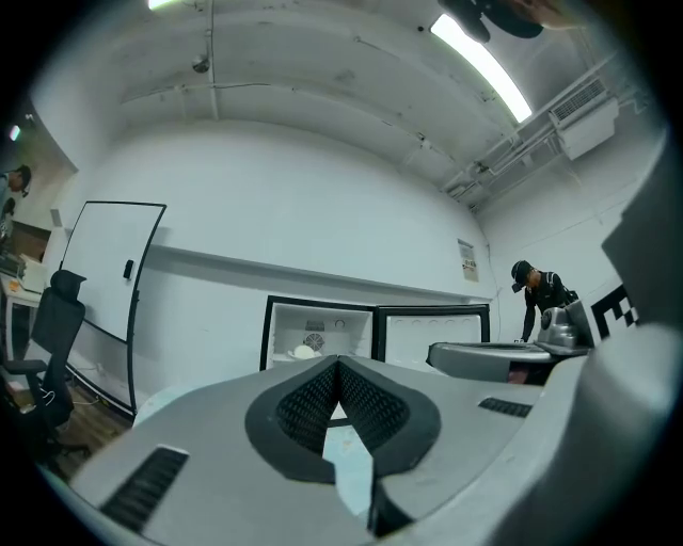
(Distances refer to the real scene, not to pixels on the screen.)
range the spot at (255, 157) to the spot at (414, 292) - 195.0 centimeters
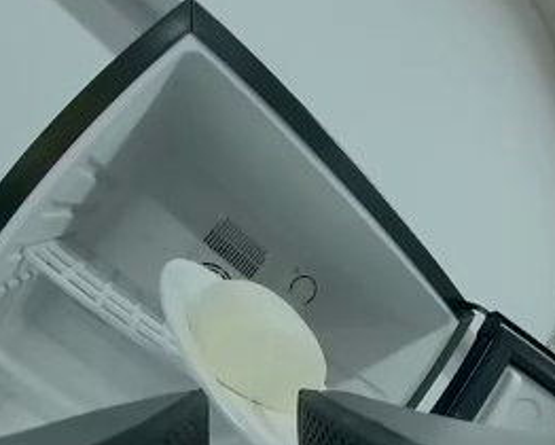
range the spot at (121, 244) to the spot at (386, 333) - 34.5 centimeters
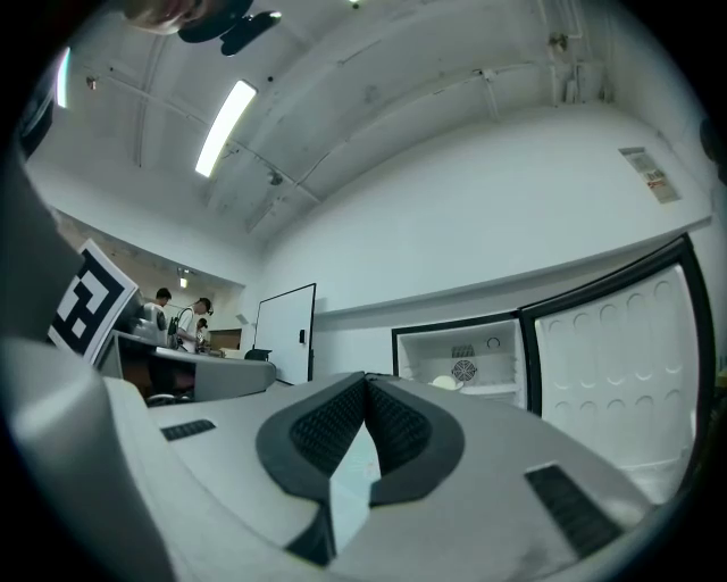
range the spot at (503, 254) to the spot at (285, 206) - 266.5 centimeters
